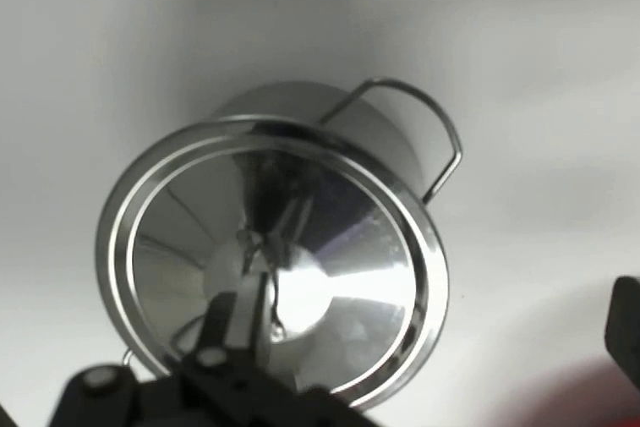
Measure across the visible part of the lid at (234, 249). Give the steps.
True size ≈ 9.3 cm
Edge pixels: (99, 228), (447, 283)
Size in the image = √((447 − 99)² + (283 − 228)²) = 352 px
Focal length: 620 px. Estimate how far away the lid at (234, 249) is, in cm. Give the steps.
Depth = focal length × true size ÷ size in the image = 620 × 9.3 ÷ 352 = 16.4 cm
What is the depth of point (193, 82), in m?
0.22
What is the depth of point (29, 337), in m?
0.29
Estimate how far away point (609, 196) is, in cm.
22.2
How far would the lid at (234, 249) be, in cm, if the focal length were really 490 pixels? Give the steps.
Depth = focal length × true size ÷ size in the image = 490 × 9.3 ÷ 352 = 12.9 cm
